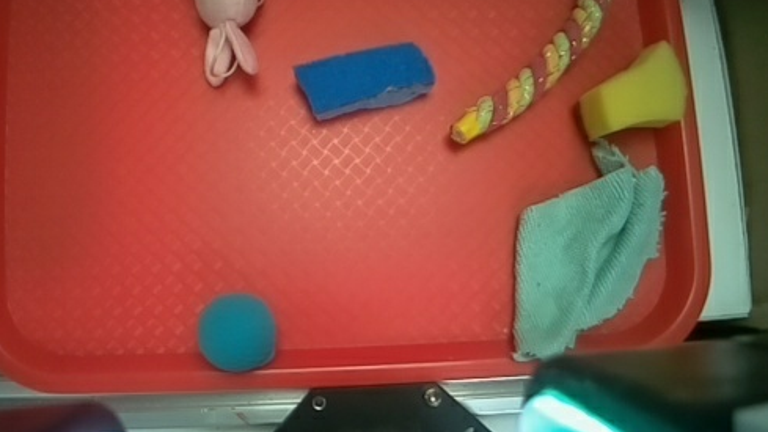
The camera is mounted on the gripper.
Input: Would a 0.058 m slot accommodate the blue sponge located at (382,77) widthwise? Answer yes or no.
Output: Yes.
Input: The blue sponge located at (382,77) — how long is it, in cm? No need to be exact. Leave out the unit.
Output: 7
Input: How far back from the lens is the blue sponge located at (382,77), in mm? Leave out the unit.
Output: 293
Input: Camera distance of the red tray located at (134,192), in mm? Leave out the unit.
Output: 296
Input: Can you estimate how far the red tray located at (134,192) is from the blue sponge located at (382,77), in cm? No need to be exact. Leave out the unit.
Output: 16
